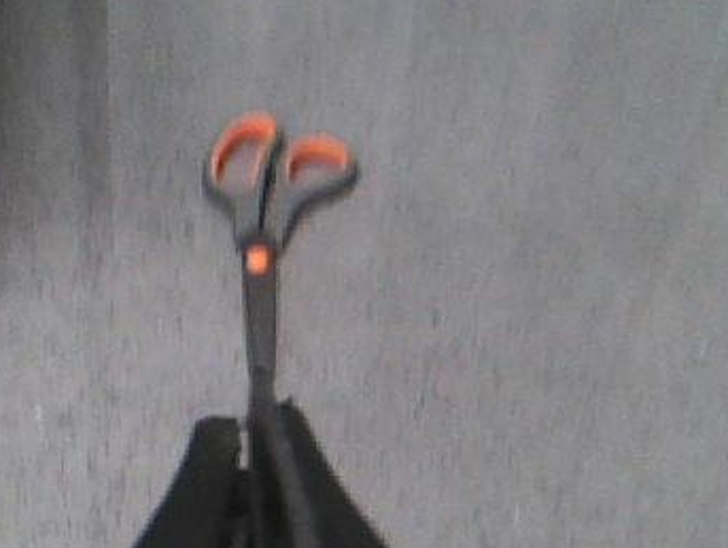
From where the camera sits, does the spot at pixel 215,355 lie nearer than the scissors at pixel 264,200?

Yes.

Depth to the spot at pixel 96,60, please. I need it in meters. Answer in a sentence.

The spot at pixel 96,60 sits 0.603 m from the camera.

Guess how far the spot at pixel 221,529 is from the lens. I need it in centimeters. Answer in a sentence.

In this image, the depth of the spot at pixel 221,529 is roughly 8.8 cm.

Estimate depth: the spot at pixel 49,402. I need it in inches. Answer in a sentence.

The camera sees the spot at pixel 49,402 at a depth of 15.7 in.

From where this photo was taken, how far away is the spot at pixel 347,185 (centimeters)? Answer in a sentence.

The spot at pixel 347,185 sits 53.4 cm from the camera.

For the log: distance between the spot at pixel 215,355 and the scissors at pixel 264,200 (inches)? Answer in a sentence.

The direct distance between the spot at pixel 215,355 and the scissors at pixel 264,200 works out to 4.2 in.

